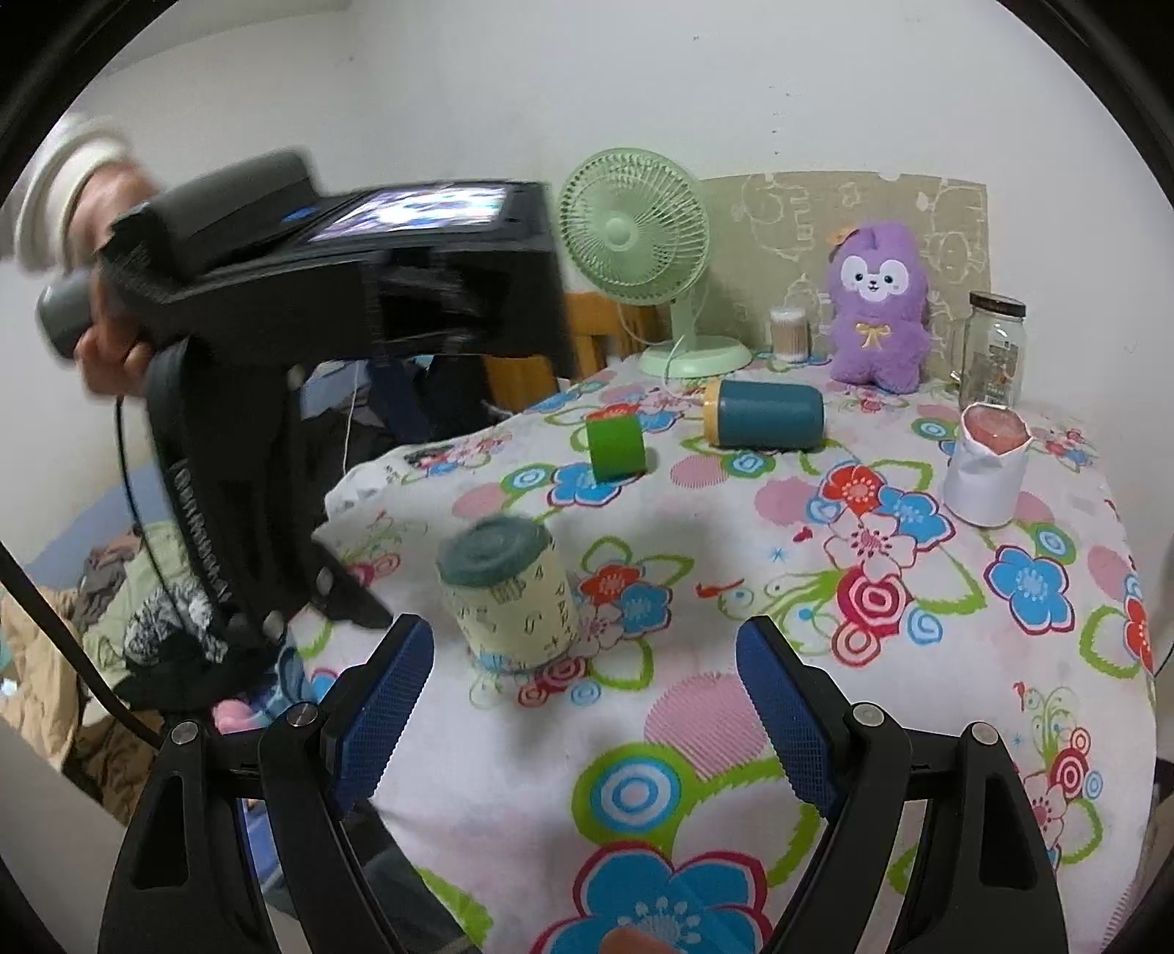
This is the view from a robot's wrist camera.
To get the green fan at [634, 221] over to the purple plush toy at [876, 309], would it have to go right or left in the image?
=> Right
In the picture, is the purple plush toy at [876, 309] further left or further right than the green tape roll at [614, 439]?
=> Right
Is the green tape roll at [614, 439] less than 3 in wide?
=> Yes
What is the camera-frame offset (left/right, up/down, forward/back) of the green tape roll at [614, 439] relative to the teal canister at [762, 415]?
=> Left: 5.0 in; down: 0.9 in; forward: 0.2 in
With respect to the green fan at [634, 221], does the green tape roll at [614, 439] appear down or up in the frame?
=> Down
